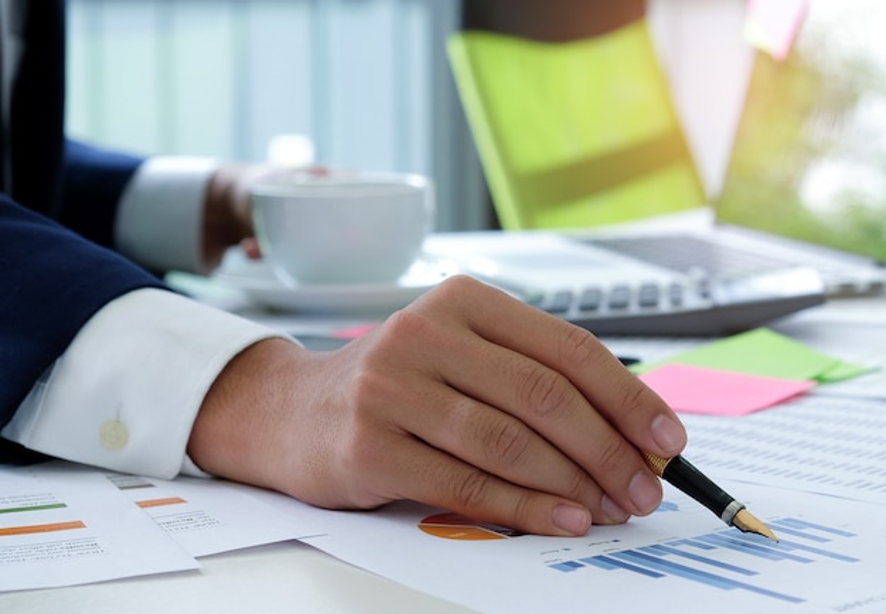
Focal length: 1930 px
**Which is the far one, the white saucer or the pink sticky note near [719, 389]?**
The white saucer.

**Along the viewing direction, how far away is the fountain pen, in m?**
About 0.694 meters.

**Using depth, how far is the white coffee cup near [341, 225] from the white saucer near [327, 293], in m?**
It comes to 0.039 meters.

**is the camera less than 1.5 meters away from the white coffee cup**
Yep.

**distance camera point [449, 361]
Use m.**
Point [449, 361] sits about 0.711 meters away.

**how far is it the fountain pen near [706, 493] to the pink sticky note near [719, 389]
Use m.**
It comes to 0.189 meters.

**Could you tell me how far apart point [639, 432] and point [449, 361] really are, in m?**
My estimate is 0.074 meters.

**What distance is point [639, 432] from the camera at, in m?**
0.696 meters from the camera.

